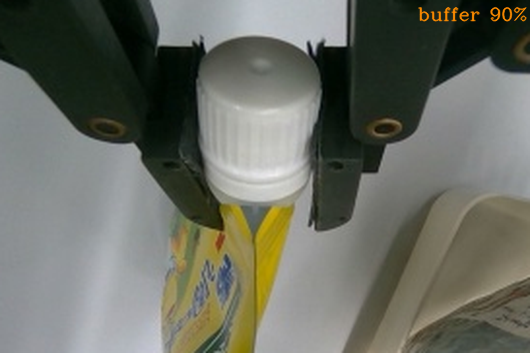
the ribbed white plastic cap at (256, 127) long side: 3.2 cm
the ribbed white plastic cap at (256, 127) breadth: 2.1 cm
